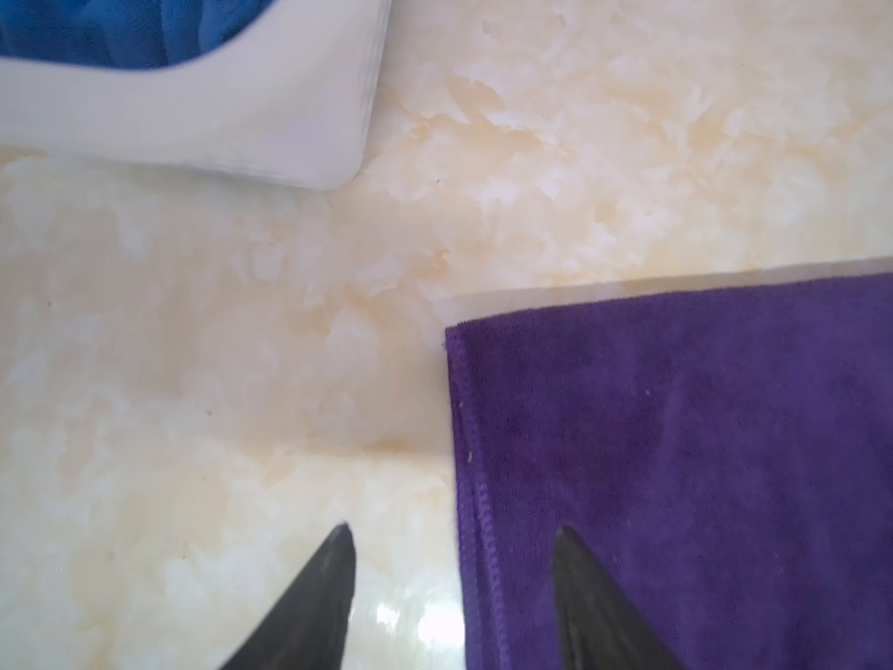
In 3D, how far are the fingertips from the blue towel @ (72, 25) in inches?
around 8.8 inches
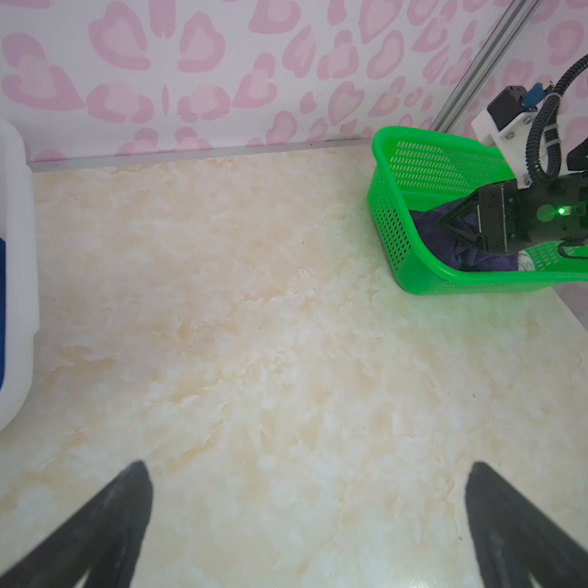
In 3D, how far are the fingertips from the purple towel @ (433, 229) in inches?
around 15.5 inches
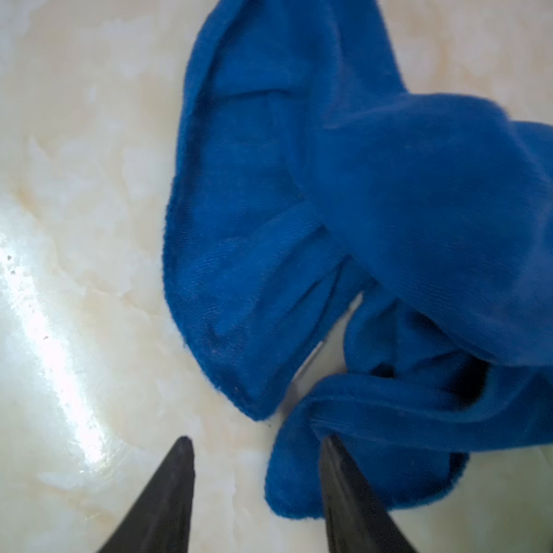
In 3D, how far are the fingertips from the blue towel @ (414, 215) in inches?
around 3.7 inches
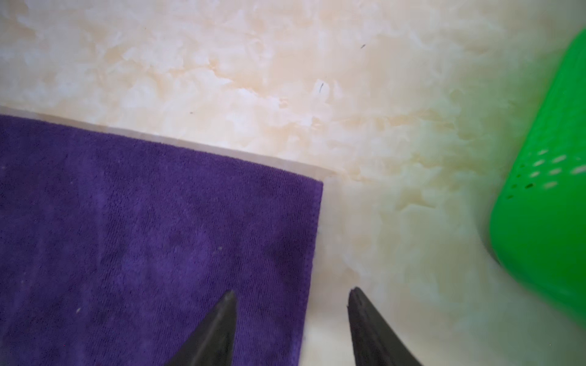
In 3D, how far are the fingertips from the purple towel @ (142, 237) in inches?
around 4.3 inches
